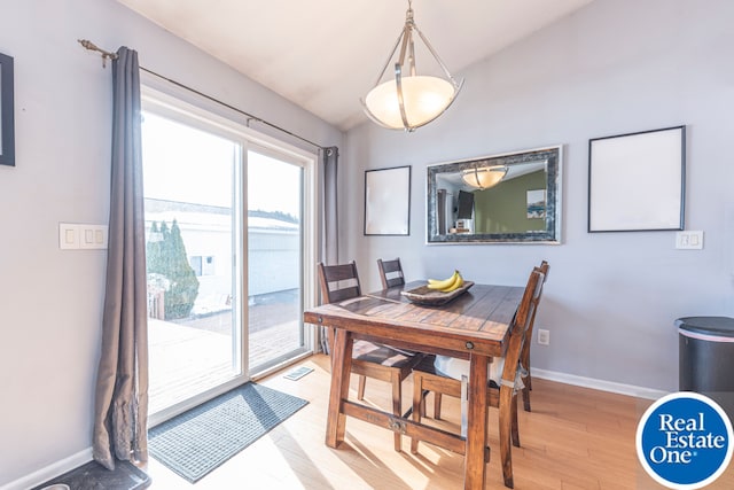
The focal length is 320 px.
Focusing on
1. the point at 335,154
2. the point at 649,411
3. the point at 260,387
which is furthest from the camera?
the point at 335,154

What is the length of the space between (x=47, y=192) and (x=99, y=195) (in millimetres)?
193

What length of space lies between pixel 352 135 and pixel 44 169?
2639 mm

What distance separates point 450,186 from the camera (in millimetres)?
3004

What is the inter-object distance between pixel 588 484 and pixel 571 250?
5.33 feet

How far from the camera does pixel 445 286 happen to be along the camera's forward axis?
2072 millimetres

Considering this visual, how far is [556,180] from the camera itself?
254 cm

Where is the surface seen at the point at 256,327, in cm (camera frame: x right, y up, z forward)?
(-94, -70, 269)

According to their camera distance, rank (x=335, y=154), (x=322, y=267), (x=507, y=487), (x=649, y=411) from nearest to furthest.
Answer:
(x=649, y=411) → (x=507, y=487) → (x=322, y=267) → (x=335, y=154)

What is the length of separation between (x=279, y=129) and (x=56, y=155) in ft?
4.98

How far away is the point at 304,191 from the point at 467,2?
6.62 ft

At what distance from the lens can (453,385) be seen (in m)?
1.49

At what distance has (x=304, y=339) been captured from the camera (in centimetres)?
320

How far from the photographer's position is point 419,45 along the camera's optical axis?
8.47 feet

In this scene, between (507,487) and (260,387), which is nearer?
(507,487)

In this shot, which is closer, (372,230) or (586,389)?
(586,389)

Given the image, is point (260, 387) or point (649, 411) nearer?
point (649, 411)

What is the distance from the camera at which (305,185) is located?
10.4 feet

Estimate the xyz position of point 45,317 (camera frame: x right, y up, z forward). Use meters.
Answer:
(-1.48, -0.33, 1.45)

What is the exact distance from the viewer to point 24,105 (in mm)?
1394

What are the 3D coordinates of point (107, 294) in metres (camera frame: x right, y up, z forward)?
(-1.29, -0.25, 1.57)

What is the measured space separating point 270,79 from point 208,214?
1169 mm

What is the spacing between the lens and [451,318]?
1.50 meters
